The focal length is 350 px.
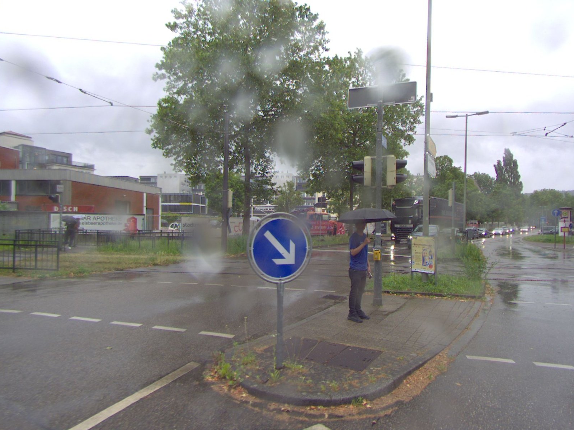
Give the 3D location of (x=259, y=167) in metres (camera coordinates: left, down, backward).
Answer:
(1.79, -2.96, -22.96)

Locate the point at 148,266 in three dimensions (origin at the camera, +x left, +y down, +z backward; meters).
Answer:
(5.33, 1.91, -13.44)

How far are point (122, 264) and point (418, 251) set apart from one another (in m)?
9.51

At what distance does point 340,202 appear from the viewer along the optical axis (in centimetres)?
5769

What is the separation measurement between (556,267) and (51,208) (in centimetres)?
3884

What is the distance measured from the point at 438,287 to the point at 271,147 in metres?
18.9

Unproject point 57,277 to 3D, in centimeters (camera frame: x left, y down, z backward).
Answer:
(670, 176, -1018)

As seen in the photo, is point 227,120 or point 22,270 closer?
point 227,120

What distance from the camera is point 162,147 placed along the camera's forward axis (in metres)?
25.6

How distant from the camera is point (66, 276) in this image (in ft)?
34.2

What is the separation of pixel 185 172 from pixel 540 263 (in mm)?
30077

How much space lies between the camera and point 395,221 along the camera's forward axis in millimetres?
30250

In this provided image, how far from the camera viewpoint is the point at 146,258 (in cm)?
1355

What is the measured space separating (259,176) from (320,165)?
988cm

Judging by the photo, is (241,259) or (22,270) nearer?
(241,259)

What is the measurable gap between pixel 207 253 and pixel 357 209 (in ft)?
154

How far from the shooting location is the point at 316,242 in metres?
3.59

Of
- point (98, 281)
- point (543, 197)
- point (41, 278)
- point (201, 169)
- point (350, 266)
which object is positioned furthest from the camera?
point (543, 197)

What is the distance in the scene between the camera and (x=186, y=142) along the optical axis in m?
22.7

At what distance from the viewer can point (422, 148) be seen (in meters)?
8.82

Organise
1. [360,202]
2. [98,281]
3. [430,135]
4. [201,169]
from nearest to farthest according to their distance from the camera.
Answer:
[430,135]
[98,281]
[201,169]
[360,202]

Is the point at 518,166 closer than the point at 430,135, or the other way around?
the point at 430,135

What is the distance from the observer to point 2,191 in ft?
87.4
